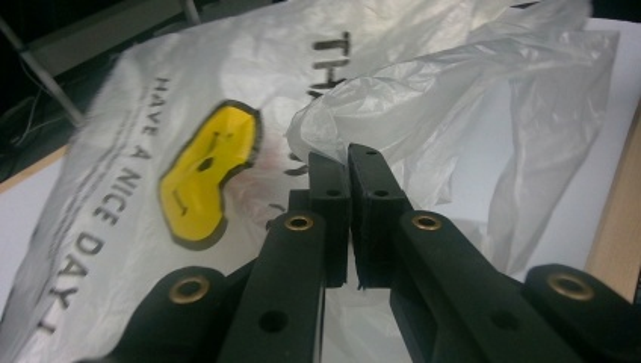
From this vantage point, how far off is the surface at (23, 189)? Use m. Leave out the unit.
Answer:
0.36
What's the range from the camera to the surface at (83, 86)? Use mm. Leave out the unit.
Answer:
1761
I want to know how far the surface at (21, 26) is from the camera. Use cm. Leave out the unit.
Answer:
144
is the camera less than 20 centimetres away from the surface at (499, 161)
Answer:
no
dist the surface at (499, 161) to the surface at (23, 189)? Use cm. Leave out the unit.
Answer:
51
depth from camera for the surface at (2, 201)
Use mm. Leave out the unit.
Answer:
352
